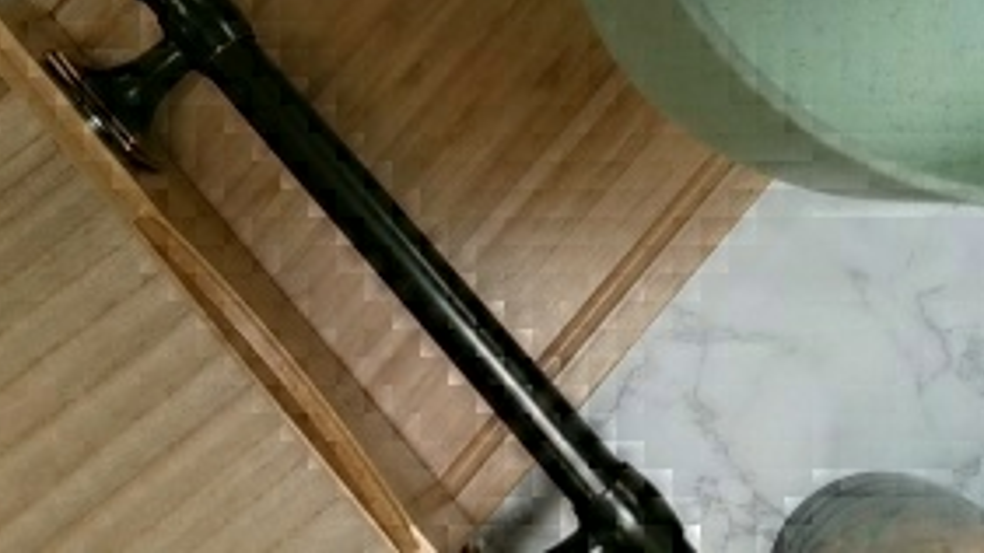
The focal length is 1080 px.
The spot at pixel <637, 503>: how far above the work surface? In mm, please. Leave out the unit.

102

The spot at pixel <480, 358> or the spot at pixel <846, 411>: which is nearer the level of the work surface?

spot at pixel <846, 411>

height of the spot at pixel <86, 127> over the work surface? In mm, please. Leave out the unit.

125

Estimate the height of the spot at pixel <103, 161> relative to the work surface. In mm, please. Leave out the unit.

127

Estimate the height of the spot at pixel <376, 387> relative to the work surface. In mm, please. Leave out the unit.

24

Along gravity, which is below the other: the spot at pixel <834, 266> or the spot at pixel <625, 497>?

spot at pixel <834, 266>

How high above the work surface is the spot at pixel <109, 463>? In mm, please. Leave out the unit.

39

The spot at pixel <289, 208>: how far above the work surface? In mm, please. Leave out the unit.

27

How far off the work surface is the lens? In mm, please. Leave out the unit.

480

